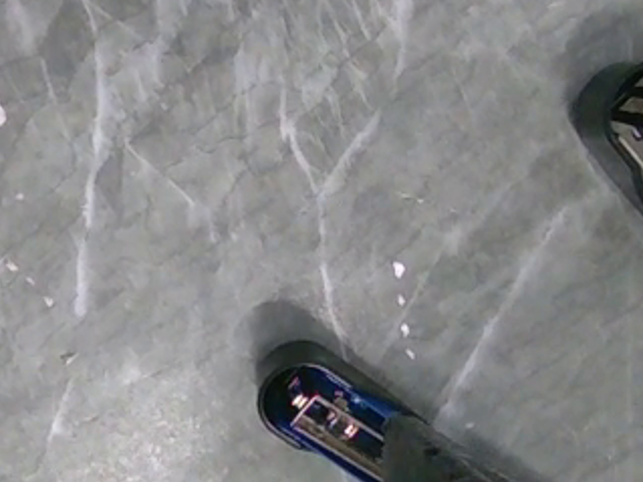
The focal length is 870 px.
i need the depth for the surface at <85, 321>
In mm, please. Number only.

270

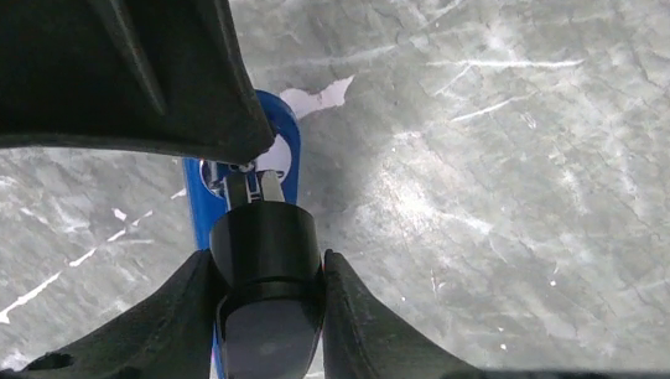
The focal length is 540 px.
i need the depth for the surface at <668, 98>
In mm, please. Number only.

194

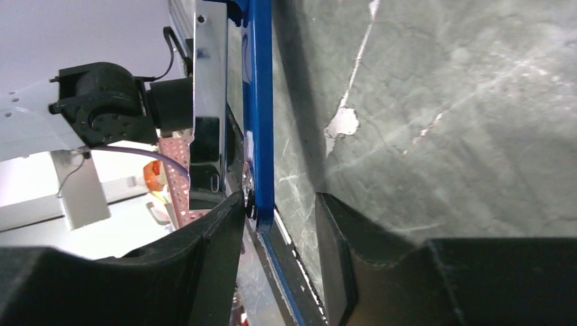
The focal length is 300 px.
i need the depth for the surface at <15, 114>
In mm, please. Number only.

280

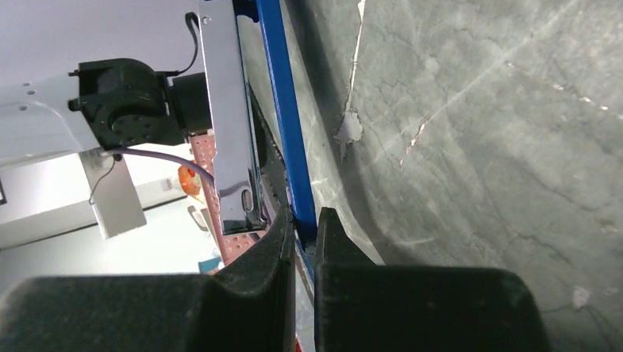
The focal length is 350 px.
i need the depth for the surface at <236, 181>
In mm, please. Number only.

143

